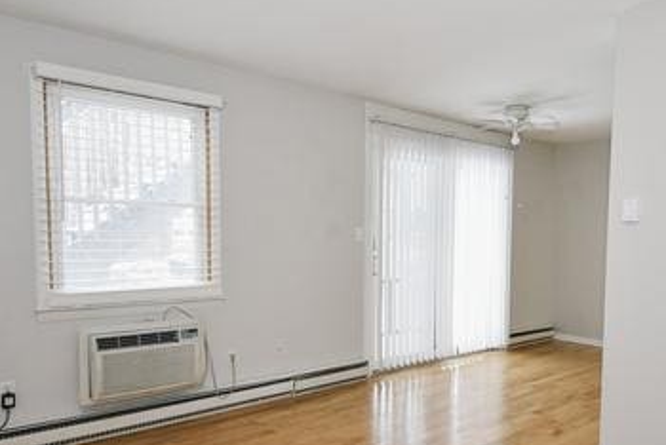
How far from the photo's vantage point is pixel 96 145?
12.2ft

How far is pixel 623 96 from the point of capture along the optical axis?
107 inches

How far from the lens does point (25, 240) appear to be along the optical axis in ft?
11.4

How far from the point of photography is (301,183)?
4573 mm

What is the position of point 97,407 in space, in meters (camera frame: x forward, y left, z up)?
(3.64, 1.52, -1.25)

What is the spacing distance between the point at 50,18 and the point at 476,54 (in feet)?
8.58

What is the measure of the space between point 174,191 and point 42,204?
795 millimetres

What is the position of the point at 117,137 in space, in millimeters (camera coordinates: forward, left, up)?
(3788, 1378, 533)

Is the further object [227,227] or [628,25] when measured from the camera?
[227,227]

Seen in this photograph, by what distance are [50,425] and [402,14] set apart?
3.27 m

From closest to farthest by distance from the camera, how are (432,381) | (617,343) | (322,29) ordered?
(617,343) < (322,29) < (432,381)

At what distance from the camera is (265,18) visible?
3256 mm

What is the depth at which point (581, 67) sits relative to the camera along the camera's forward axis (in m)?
3.73

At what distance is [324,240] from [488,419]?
205cm

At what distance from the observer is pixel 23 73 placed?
11.5ft

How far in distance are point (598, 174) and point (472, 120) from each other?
2.09m

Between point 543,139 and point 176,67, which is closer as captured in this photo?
point 176,67

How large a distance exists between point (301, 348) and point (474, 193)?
106 inches

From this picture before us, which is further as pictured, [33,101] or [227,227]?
[227,227]

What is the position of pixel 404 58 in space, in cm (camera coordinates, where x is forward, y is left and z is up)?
(377, -53, 114)

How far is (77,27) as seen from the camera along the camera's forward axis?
3.62 meters

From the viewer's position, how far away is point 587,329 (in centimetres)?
637

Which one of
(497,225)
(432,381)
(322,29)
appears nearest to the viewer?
(322,29)
